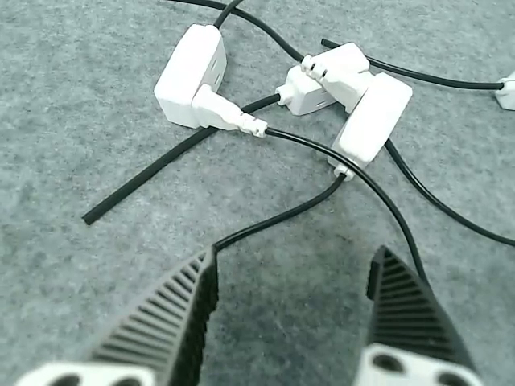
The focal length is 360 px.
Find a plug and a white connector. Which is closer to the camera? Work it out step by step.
Plug: pixel (197, 63), depth ≈ 18.5 cm
White connector: pixel (504, 96), depth ≈ 25.5 cm
Compare the depths: 18.5 < 25.5
Closer: plug
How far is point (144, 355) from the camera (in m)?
0.076
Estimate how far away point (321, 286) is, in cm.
17.5
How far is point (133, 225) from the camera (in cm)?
17.5
